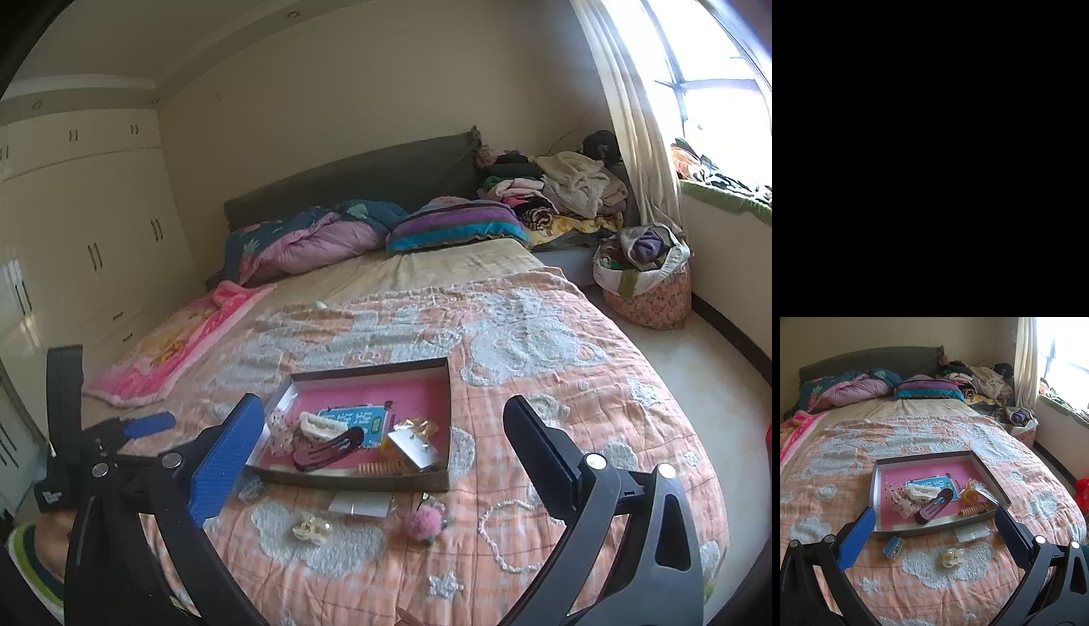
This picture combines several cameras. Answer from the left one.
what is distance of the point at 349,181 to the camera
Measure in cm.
203.0 centimetres or so.
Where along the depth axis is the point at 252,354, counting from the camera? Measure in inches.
The camera is 29.2 inches from the point at 252,354.
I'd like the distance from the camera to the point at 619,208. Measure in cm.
It's about 120.9 centimetres away.
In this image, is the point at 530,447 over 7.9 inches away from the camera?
No
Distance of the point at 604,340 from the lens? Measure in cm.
Roughly 42.5 centimetres from the viewpoint.
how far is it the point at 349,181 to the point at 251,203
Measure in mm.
The distance is about 878 millimetres.
